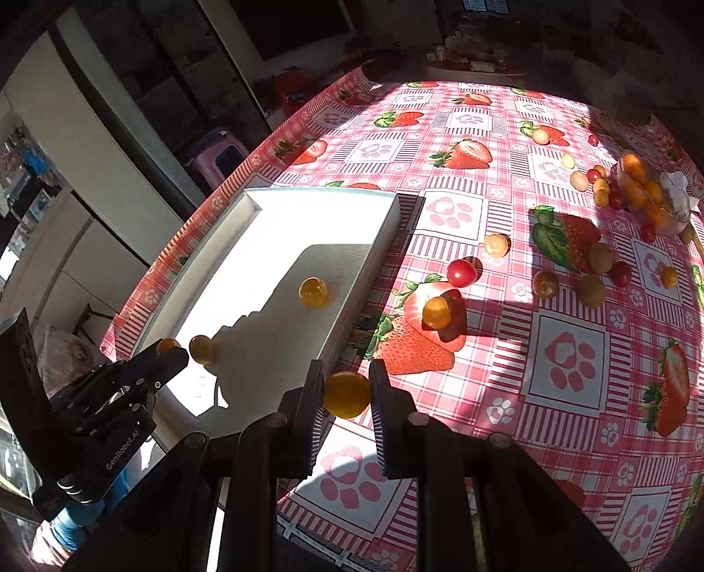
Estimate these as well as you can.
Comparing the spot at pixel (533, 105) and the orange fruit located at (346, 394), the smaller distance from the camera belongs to the orange fruit located at (346, 394).
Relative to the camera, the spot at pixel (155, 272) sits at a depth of 263 mm.
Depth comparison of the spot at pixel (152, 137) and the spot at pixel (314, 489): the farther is the spot at pixel (152, 137).
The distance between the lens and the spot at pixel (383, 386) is 96 mm.
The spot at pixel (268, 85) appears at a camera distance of 1551 mm.
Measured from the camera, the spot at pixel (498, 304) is 180 mm away.
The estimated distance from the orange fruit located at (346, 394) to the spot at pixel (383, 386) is 19 mm.
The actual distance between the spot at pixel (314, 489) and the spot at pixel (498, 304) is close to 188 mm.
